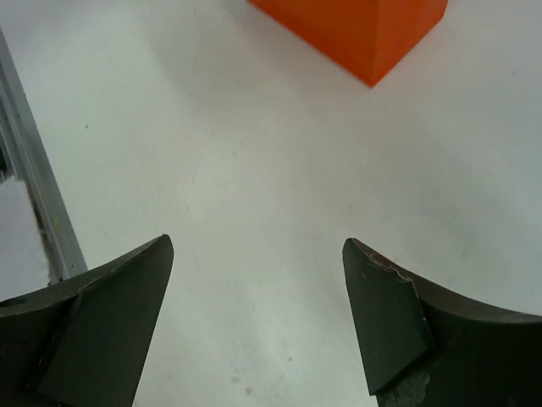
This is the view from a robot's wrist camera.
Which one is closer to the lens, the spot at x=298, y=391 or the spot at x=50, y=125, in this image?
The spot at x=298, y=391.

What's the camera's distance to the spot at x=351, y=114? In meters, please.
0.347 m.

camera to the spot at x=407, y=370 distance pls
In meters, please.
0.082 m.

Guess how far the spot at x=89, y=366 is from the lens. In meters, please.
0.082 m.

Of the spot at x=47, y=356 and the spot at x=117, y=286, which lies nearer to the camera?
The spot at x=47, y=356.

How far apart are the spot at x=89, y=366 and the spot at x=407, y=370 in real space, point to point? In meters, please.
0.080 m.

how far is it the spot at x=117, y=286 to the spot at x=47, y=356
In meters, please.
0.030 m.

